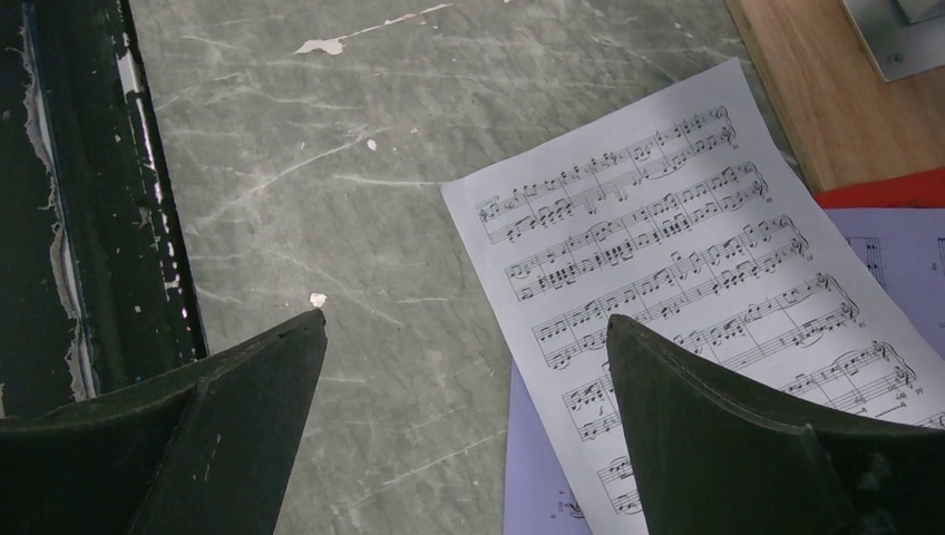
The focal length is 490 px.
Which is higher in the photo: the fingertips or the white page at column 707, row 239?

the white page at column 707, row 239

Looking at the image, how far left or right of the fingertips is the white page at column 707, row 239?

14.5 cm to the right

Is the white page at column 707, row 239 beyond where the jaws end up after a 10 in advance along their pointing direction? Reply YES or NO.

NO

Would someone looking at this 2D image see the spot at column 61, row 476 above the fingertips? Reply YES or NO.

NO

